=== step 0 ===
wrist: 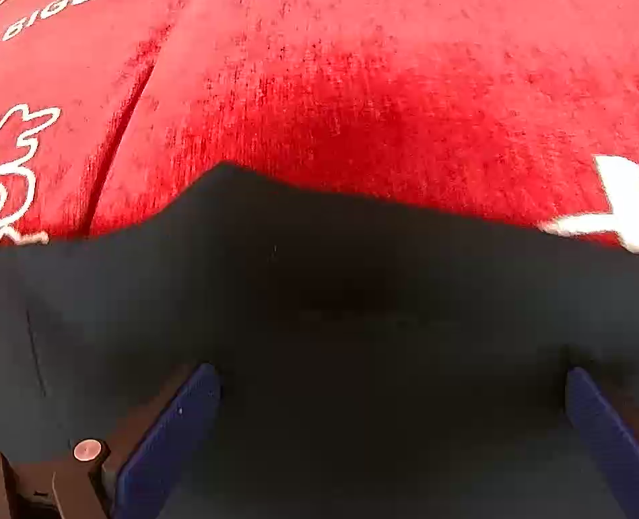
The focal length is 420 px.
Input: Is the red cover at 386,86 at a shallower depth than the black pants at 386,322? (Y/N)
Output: N
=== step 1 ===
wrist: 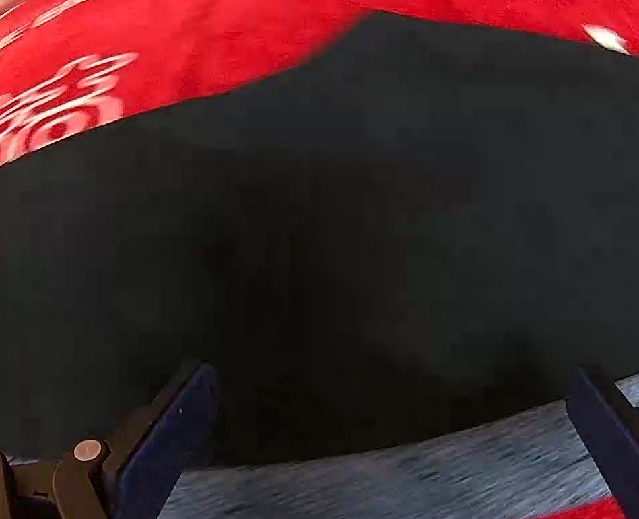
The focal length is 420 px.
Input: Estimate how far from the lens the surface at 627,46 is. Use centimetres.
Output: Estimated at 16.6 centimeters.
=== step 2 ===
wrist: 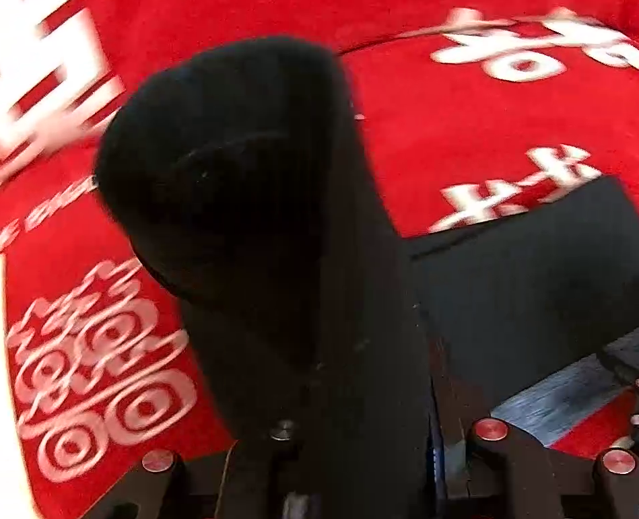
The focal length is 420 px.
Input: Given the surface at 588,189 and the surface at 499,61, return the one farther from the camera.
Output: I think the surface at 499,61.
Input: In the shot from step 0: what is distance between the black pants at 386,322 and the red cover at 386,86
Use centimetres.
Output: Approximately 10.3 centimeters.
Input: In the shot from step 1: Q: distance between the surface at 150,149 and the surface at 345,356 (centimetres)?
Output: Best guess: 11.9 centimeters.
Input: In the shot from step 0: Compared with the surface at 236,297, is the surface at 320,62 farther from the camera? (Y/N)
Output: Y
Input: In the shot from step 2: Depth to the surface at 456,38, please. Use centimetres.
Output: Around 47.9 centimeters.
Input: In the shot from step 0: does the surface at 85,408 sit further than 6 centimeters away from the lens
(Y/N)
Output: Y
